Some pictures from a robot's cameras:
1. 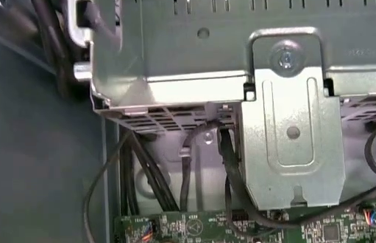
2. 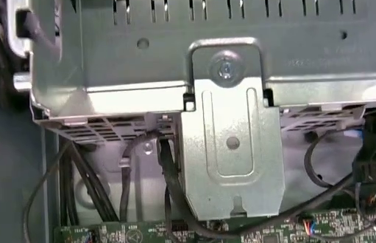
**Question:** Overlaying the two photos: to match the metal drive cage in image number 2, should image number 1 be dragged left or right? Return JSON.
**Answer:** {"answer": "left"}

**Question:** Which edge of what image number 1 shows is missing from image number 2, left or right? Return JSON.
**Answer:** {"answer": "left"}

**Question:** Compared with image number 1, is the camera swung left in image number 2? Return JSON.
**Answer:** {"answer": "no"}

